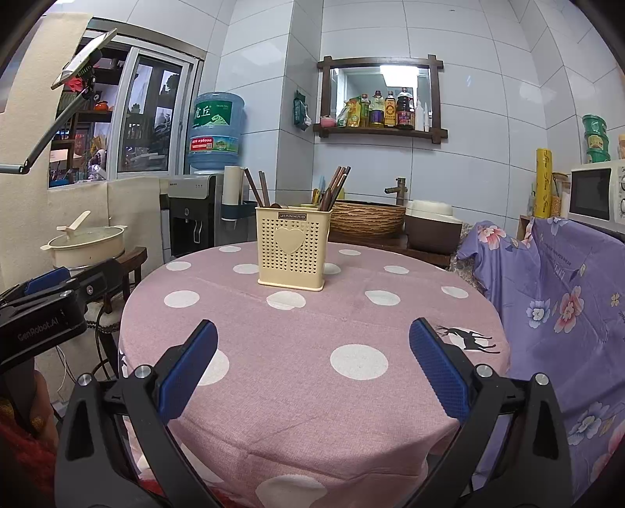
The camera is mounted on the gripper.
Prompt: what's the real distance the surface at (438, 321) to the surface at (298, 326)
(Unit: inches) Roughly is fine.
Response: 9 in.

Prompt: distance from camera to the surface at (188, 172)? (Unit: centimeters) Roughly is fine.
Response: 115 cm.

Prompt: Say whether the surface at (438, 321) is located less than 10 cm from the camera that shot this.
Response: No.

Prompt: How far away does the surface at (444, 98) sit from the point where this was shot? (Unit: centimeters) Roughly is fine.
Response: 99 cm.

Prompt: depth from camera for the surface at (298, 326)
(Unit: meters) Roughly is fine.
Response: 0.34 m.

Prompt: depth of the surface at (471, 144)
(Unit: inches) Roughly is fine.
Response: 39 in.

